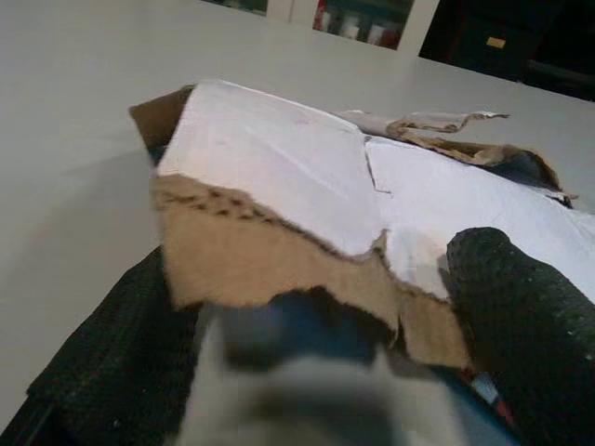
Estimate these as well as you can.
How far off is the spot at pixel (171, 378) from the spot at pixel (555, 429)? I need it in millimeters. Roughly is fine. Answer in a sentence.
Taking depth into account, the spot at pixel (555, 429) and the spot at pixel (171, 378) are 68 mm apart.

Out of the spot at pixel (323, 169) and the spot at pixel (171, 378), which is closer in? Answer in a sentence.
Between the spot at pixel (171, 378) and the spot at pixel (323, 169), the nearer to the camera turns out to be the spot at pixel (171, 378).

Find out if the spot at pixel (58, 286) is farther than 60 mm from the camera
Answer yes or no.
Yes

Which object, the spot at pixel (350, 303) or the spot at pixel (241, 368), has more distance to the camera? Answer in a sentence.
Seen from the camera, of the spot at pixel (350, 303) and the spot at pixel (241, 368) the further one is the spot at pixel (241, 368).

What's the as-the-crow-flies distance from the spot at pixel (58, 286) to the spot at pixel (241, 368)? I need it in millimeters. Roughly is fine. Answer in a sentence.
distance from the spot at pixel (58, 286) to the spot at pixel (241, 368) is roughly 53 mm

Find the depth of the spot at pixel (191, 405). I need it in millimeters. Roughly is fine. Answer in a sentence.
From the lens, the spot at pixel (191, 405) is about 81 mm away.

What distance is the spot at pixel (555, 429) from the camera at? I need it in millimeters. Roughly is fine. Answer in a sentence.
The distance between the camera and the spot at pixel (555, 429) comes out to 62 mm.

